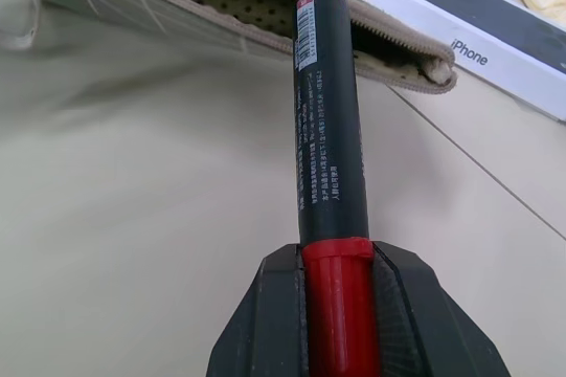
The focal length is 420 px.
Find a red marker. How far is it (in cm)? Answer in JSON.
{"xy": [338, 254], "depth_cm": 8.6}
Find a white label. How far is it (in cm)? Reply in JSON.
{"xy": [306, 42], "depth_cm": 11.2}
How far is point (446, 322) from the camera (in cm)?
6.6
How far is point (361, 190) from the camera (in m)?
0.097
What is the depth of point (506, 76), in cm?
30.3
